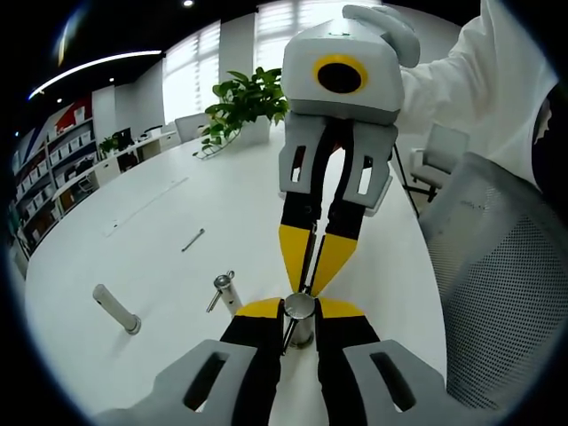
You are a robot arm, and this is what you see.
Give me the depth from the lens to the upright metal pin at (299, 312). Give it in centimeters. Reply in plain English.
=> Along the camera's viewing axis, the upright metal pin at (299, 312) is 10.7 cm out.
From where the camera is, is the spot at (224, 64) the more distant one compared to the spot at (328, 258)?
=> yes
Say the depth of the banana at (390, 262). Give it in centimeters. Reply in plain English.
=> I can't answer that: there isn't a banana in the photo.
